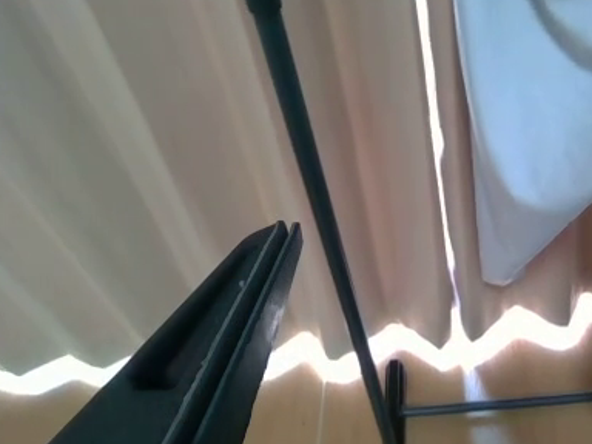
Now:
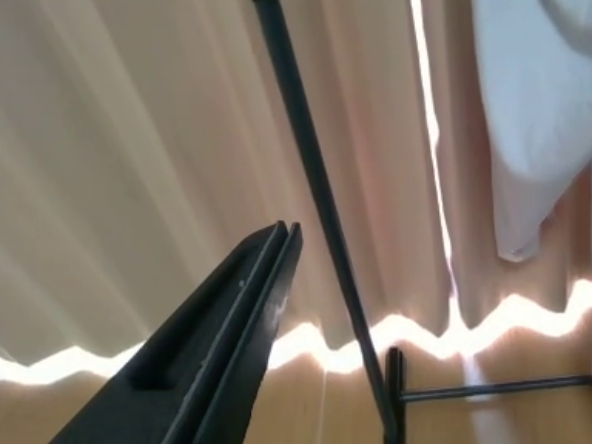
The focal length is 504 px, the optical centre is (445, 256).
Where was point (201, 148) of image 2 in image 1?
[197, 157]
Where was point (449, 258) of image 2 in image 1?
[451, 268]
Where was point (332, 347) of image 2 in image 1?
[331, 357]
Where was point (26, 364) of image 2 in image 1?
[18, 373]
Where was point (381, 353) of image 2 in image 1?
[380, 365]
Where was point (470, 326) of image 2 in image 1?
[472, 337]
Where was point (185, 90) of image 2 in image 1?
[181, 97]
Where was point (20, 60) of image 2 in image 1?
[9, 65]
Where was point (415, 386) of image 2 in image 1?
[416, 400]
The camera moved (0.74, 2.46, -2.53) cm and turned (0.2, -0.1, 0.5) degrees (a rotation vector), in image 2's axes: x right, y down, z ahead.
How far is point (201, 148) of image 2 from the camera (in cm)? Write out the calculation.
Match in image 1: (197, 157)
Lens distortion: small
Corrected for the turn = (197, 157) rotated by (-0.2, 0.1, -0.5) degrees = (197, 161)
Shift in y = 161 - 148 = 13 px
Pixels from centre = 161 - 256 = -95 px
Depth = (focal length × move down - pixels from centre × move ahead) / shift = (504 × 2.46 - (-95) × (-2.53)) / 13 = (1239.84 - 240.35) / 13 = 999.49 / 13 = 76.9 cm
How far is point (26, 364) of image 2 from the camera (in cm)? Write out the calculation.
Match in image 1: (18, 373)
Lens distortion: too large to triangulate
Estimated depth ≈ 106.8 cm
